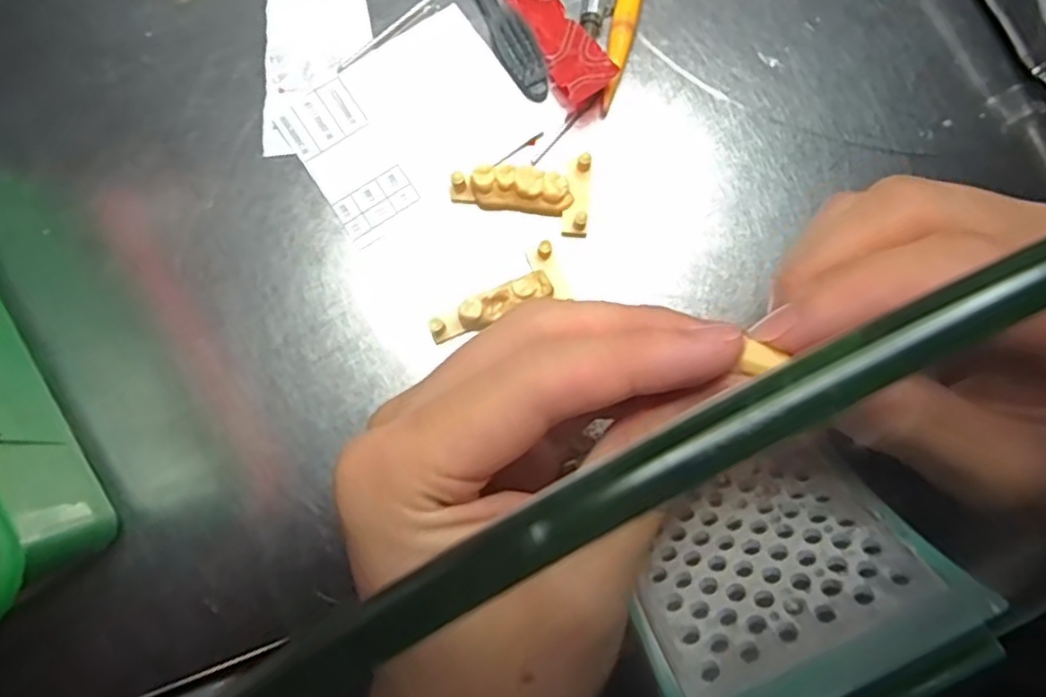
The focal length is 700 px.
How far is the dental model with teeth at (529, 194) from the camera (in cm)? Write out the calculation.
Endpoints: (449, 186), (590, 195)
True size ≈ 4.6 cm
Size in the image = √((590 - 449)² + (195 - 186)²) = 141 px
Depth = focal length · true size / size in the image = 700 · 4.6 / 141 = 22.8 cm
